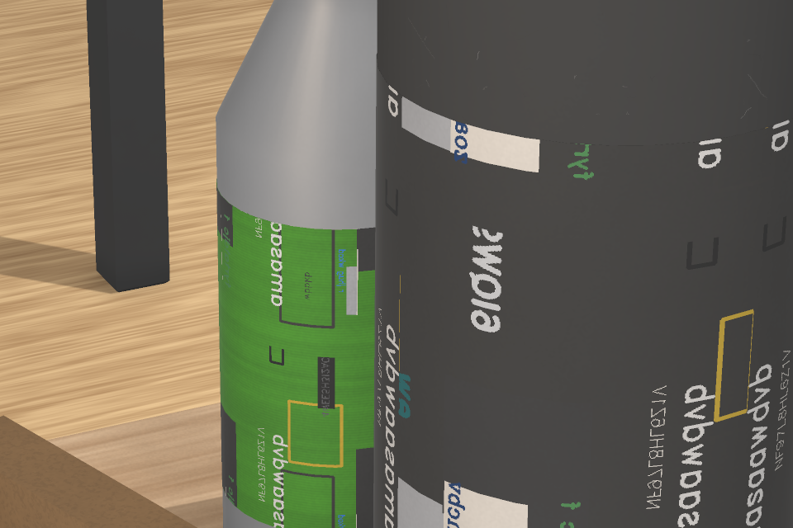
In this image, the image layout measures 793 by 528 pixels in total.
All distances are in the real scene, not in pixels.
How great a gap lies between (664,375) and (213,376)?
220.9cm

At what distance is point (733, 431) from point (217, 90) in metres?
2.899

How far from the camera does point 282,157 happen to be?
2.064 ft

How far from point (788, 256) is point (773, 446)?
1.58 inches

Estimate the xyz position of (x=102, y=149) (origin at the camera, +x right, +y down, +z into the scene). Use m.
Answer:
(-0.292, -0.114, 2.854)

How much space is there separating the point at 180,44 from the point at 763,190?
306.8 centimetres

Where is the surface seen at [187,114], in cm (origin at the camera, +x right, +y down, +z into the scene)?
(-24.3, -17.5, 335.0)

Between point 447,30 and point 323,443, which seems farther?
point 323,443

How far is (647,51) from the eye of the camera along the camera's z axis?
0.506 meters

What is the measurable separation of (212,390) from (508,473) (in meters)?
2.168

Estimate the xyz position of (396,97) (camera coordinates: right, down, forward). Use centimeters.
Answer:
(0.0, -3.1, 53.8)

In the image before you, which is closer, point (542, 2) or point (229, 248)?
point (542, 2)

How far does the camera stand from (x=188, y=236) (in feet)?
9.939

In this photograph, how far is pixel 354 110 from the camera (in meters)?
0.627

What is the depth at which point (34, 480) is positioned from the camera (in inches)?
18.54

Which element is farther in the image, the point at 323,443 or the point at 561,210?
the point at 323,443

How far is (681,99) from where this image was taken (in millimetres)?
511

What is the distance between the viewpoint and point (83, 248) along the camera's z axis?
118.03 inches

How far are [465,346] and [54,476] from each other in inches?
3.89

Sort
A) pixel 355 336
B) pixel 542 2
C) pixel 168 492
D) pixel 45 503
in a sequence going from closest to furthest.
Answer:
pixel 45 503 < pixel 542 2 < pixel 355 336 < pixel 168 492

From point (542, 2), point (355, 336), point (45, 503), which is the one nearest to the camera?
point (45, 503)

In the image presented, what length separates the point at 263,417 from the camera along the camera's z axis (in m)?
0.659

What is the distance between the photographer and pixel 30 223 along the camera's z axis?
3.055 metres
